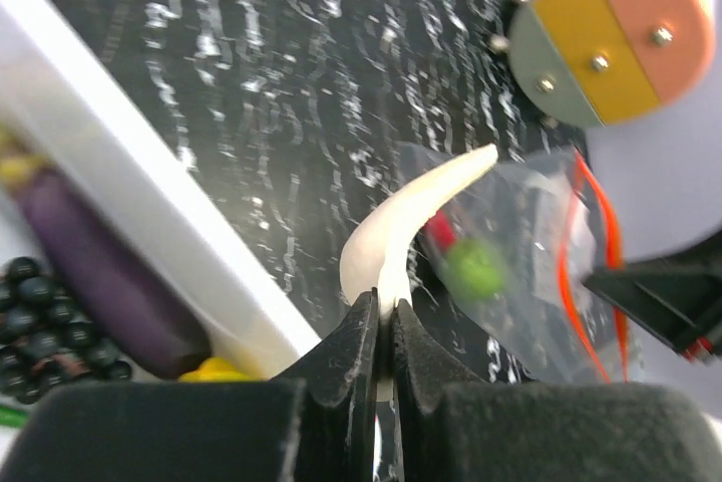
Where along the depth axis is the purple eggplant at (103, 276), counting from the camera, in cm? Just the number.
27.8
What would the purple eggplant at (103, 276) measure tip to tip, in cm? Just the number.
15.0
